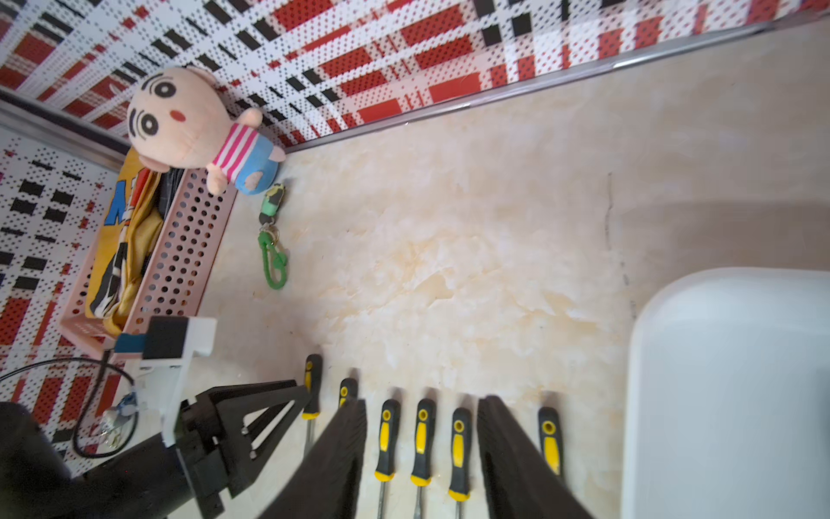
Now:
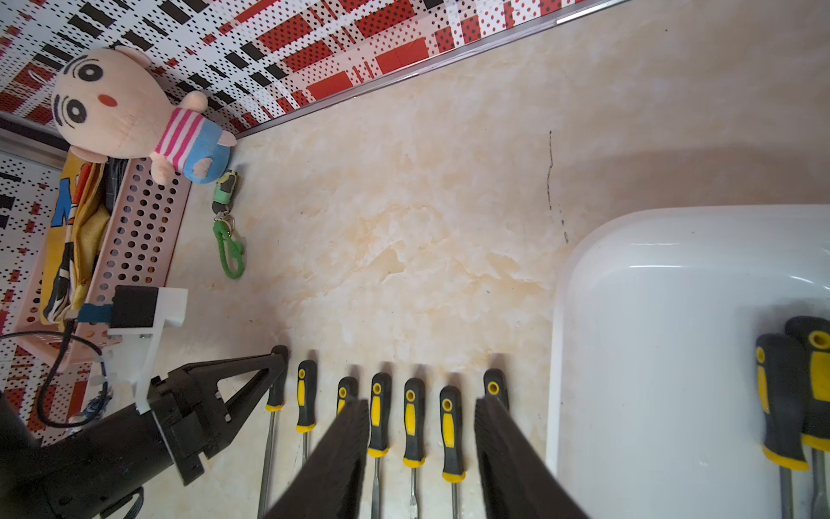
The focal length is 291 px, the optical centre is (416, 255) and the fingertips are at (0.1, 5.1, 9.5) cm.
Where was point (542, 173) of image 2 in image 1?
[601, 213]
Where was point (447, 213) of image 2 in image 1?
[499, 244]
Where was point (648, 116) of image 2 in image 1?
[714, 167]
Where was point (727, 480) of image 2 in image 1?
out of view
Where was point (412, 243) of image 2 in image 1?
[462, 270]
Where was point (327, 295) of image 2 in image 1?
[371, 314]
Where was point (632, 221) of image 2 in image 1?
[723, 275]
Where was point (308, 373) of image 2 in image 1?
[349, 391]
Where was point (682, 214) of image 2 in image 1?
[773, 276]
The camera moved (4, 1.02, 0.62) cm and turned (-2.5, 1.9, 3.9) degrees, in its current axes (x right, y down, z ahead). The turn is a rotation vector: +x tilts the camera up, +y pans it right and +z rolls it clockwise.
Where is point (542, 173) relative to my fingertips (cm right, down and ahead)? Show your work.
Same point in image 1: (601, 213)
Lens distortion: small
With the camera's turn undone = (601, 213) rotated by (2.5, -1.9, -3.9) degrees = (586, 189)
Shift in x = 586 − 542 = 44 px
Pixels from centre = 586 − 416 = 170 px
Depth = (focal length × move right − pixels from centre × move ahead) / shift = (291 × 4 − 170 × 0.62) / 44 = (1164 − 105.4) / 44 = 1058.6 / 44 = 24.1 cm
Right of the camera ≈ 10.5 cm
Down from the camera ≈ -6.3 cm
From the fingertips = (right, down, depth) − fingertips = (10.5, -6.3, 24.1) − (0.1, 5.1, 9.5) = (10.4, -11.4, 14.6) cm
Would the fingertips close on that exact spot? no
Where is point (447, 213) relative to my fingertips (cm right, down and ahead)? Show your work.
Same point in image 1: (499, 244)
Lens distortion: small
With the camera's turn undone = (499, 244) rotated by (2.5, -1.9, -3.9) degrees = (488, 226)
Shift in x = 488 − 447 = 41 px
Pixels from centre = 488 − 416 = 72 px
Depth = (focal length × move right − pixels from centre × move ahead) / shift = (291 × 4 − 72 × 0.62) / 41 = (1164 − 44.64) / 41 = 1119.36 / 41 = 27.3 cm
Right of the camera ≈ 2.9 cm
Down from the camera ≈ -3.7 cm
From the fingertips = (right, down, depth) − fingertips = (2.9, -3.7, 27.3) − (0.1, 5.1, 9.5) = (2.8, -8.8, 17.8) cm
Would the fingertips close on that exact spot? no
